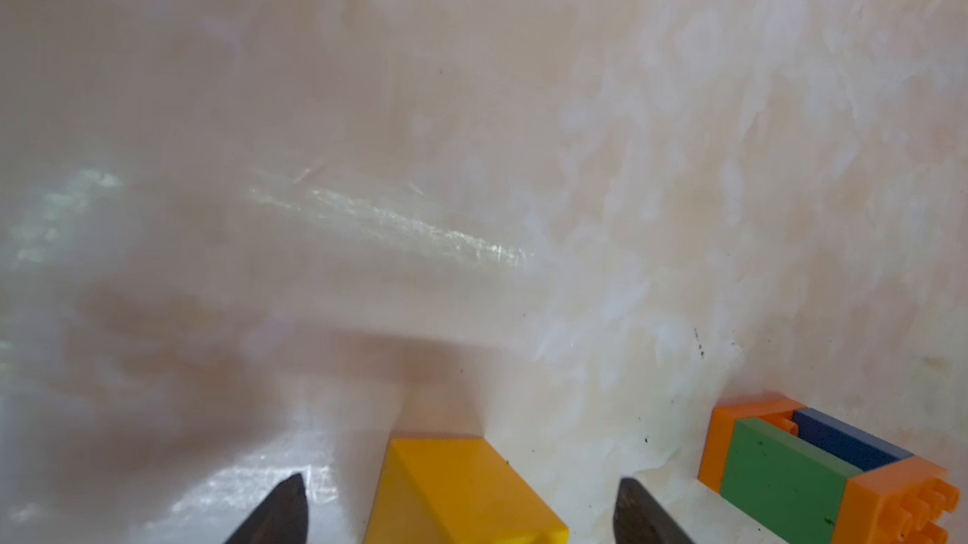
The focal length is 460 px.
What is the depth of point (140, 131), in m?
0.087
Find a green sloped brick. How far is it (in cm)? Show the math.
Location: (783, 483)
Endpoints: (765, 525), (805, 443)
Apparent span = sqrt((805 - 765)**2 + (525 - 443)**2) = 91 px
True span ~ 3.4 cm
Depth = focal length * true span / apparent span = 460 * 3.4 / 91 = 17.2 cm
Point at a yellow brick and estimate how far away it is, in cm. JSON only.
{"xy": [467, 538], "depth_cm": 9.8}
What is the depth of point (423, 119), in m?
0.114
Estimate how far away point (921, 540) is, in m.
0.166
